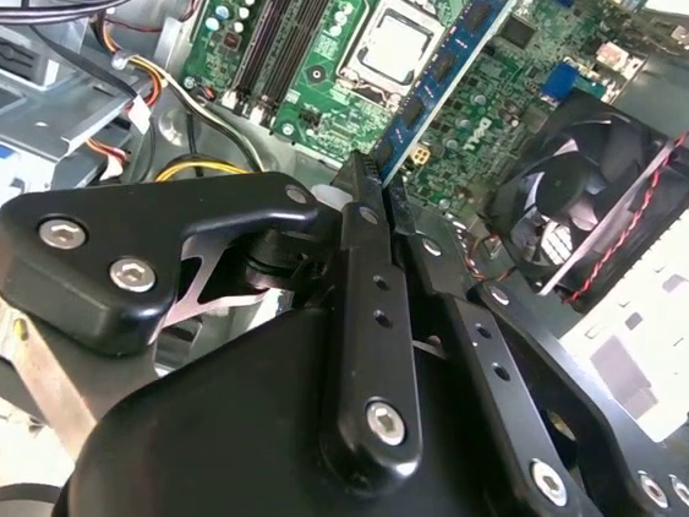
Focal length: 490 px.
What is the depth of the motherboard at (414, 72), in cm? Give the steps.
Real size ≈ 28.4 cm
Edge pixels: (184, 72), (634, 72)
Size in the image = 634 − 184 = 450 px
Depth = focal length × real size ÷ size in the image = 490 × 28.4 ÷ 450 = 30.9 cm
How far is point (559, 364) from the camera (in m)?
0.104
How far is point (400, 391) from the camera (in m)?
0.072
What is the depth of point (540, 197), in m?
0.274
